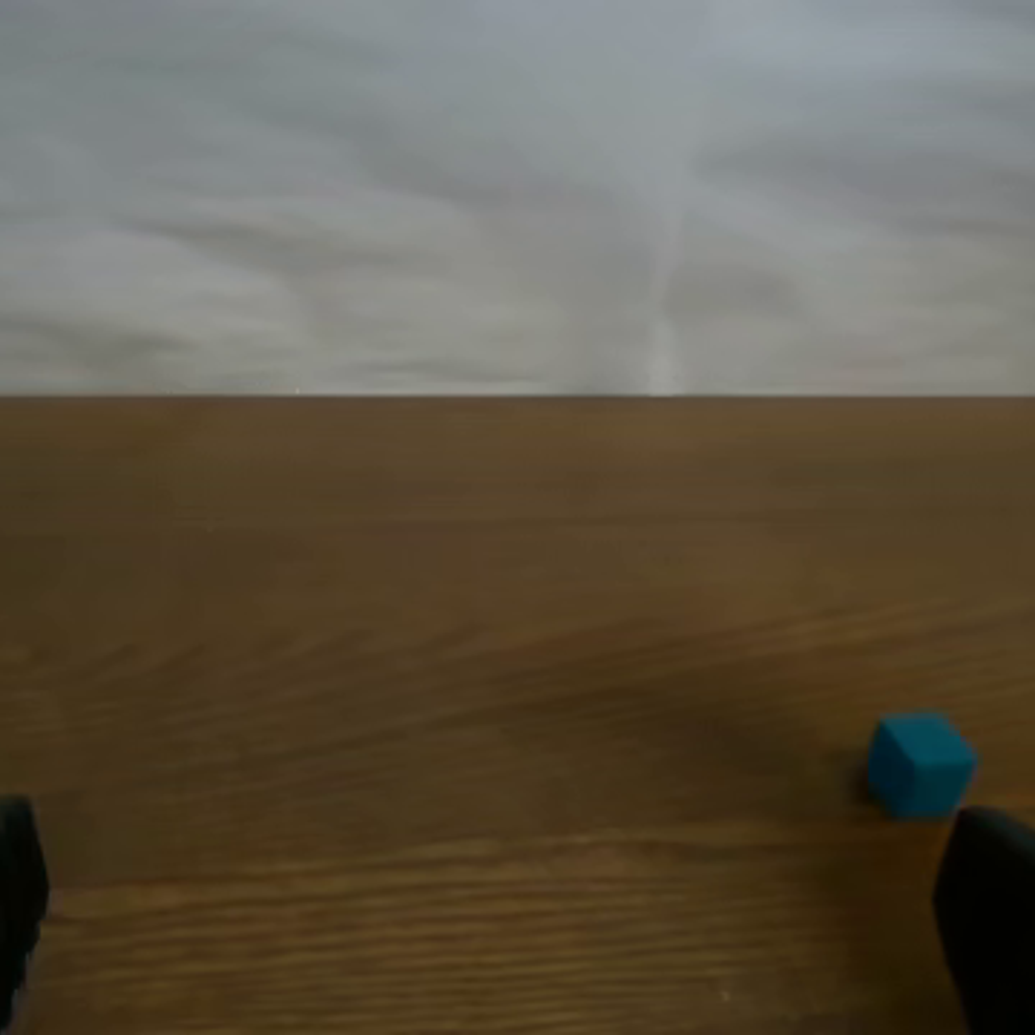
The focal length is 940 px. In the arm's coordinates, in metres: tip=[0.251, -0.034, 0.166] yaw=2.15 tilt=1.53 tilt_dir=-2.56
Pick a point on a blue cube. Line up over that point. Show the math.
Blue cube: pixel (918, 769)
Going straight down, the gripper lands: below the image
Offset right in the image ≈ 0.158 m
Offset up in the image ≈ 0.190 m
Image right, in the arm's axes = (cos(yaw), sin(yaw)) = (cos(2.15), sin(2.15)) = (-0.547, 0.837)
Image up, in the arm's axes = (-sin(yaw), cos(yaw)) = (-0.837, -0.547)
Move = offset right × image right + offset up × image up = 0.158 × (-0.547, 0.837) + 0.190 × (-0.837, -0.547) = (-0.245, 0.028) m
Goal = tip + move = (0.251, -0.034) + (-0.245, 0.028) = (0.006, -0.006) m
Length of the move = √((-0.245)² + 0.028²) = 0.247 m
Lined up before moving (within 0.02 m)? 0.247 ≥ 0.02, so no
